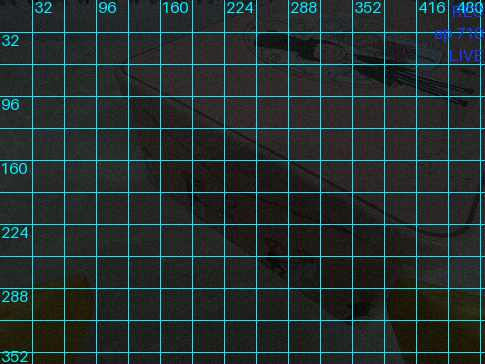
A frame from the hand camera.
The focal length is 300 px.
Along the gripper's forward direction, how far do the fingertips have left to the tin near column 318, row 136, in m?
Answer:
0.050 m
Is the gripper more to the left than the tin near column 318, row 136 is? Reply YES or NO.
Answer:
YES
